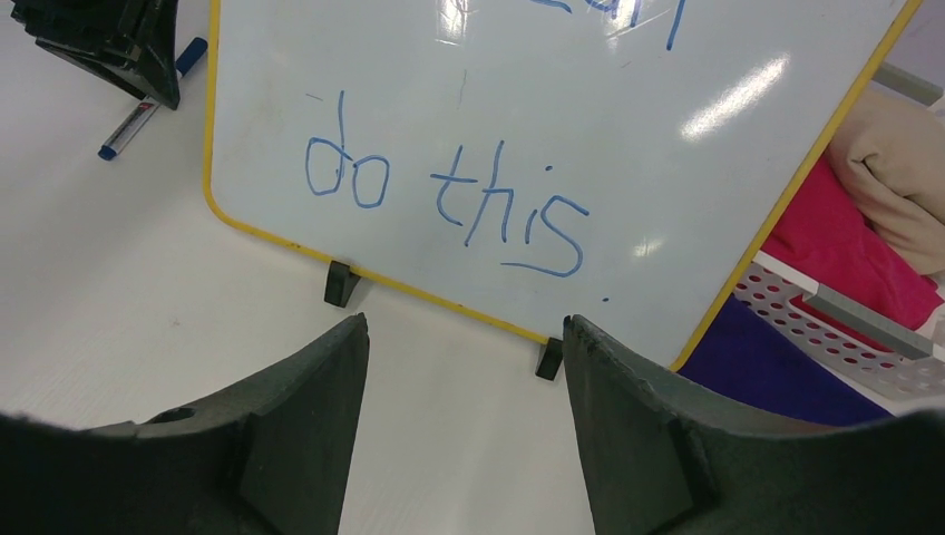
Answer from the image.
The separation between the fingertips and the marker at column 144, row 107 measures 39.1 cm.
